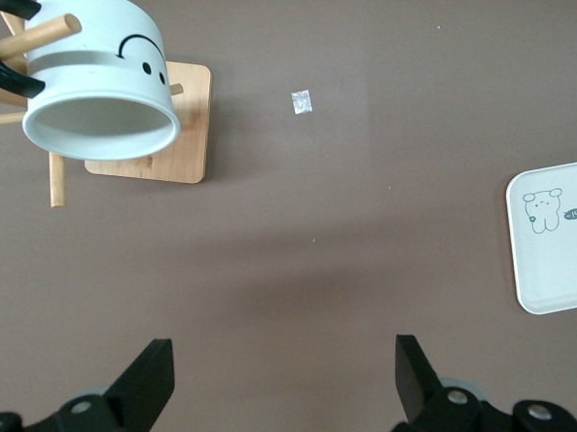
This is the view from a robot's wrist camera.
Input: If you cut the picture in two and binned the half with the cup, which half, right or left, did you bin? Return JSON.
Output: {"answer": "left"}
Input: To get the cup out of the picture by the shortest sideways route, do I slide it left or right? Return JSON.
Output: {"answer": "left"}
